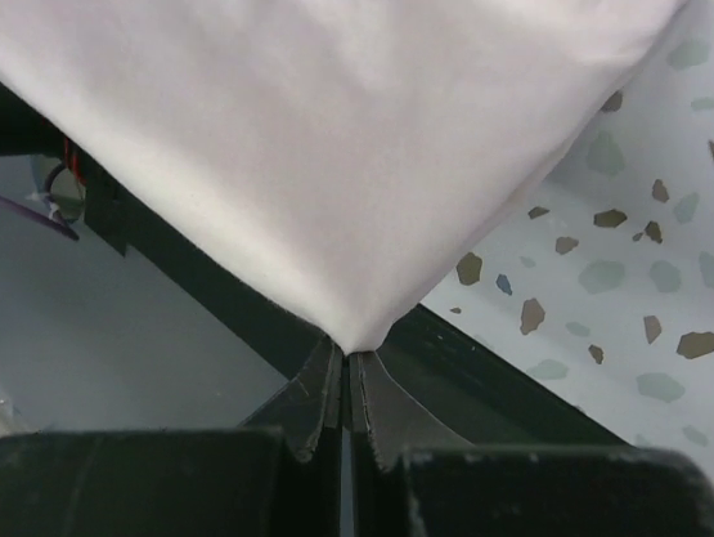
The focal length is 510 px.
Which one's nearer, point (166, 187) or point (157, 317)? Answer: Point (166, 187).
Measure point (444, 211) to point (326, 405), straight line. Round it. Answer: Approx. 11cm.
Are the camera and point (326, 405) separated by more than 7cm? Answer: Yes.
Point (632, 238) and point (470, 375): how much farther off is the second one? Round it. Answer: Approx. 6cm.
